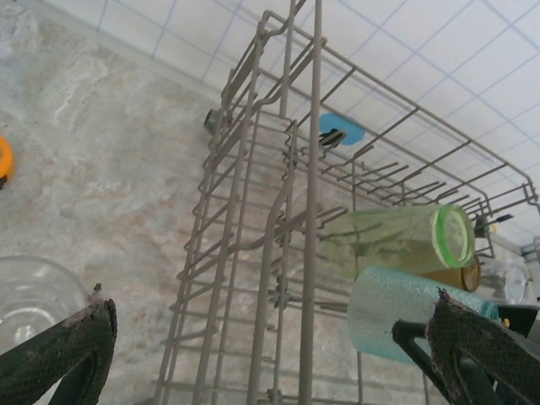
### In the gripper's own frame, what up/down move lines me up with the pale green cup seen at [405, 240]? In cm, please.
down by 11.1 centimeters

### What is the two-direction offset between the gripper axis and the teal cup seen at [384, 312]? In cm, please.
right by 9.4 centimeters and down by 13.4 centimeters

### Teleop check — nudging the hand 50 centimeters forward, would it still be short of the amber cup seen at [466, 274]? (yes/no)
no

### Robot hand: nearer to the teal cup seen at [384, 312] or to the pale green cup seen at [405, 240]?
the teal cup

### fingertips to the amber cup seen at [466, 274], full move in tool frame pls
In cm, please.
right by 23.5 centimeters, down by 18.4 centimeters and forward by 24.2 centimeters

